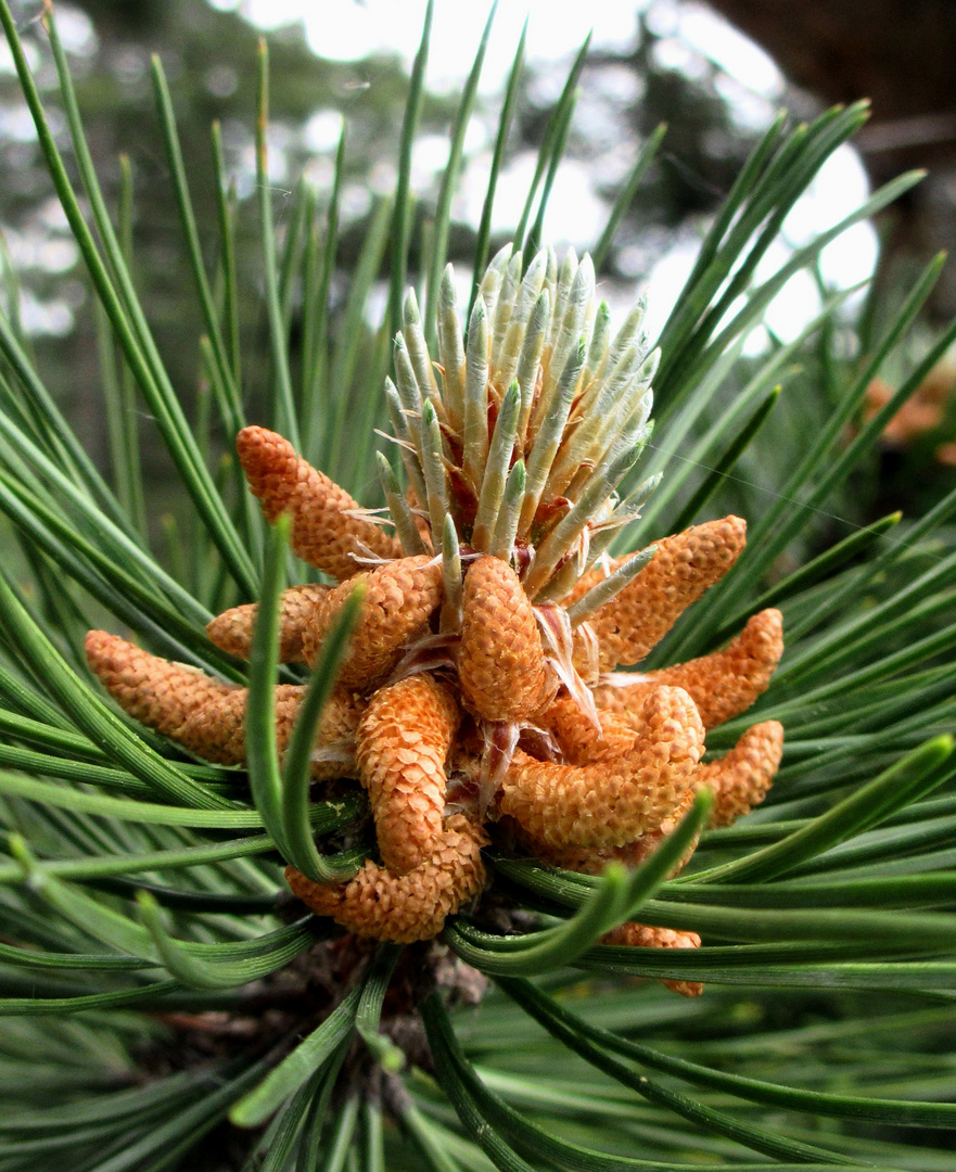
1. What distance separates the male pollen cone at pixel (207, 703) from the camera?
13.3 cm
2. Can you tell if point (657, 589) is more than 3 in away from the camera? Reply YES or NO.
YES
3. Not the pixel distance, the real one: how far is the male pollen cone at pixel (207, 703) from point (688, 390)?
6.5 cm
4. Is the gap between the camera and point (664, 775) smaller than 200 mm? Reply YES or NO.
YES
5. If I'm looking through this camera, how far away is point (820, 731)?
14.9 cm
